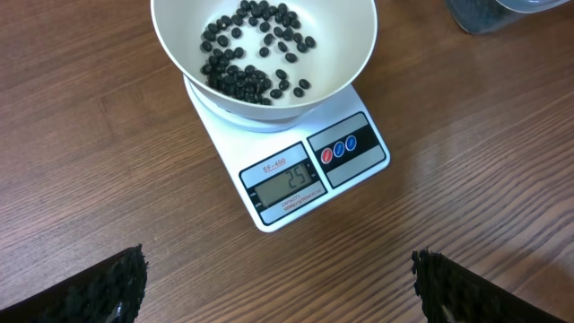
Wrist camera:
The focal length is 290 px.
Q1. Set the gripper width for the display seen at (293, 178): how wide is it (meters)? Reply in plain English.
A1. A grasp on the display seen at (293, 178) requires a jaw opening of about 0.020 m.

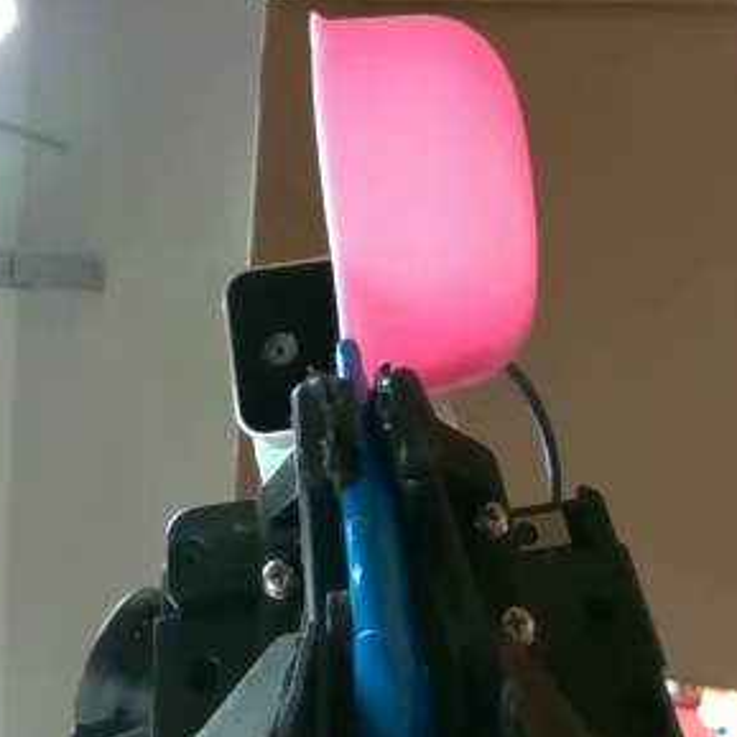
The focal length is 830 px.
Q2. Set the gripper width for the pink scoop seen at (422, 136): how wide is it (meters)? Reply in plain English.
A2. A grasp on the pink scoop seen at (422, 136) requires a jaw opening of about 0.033 m.

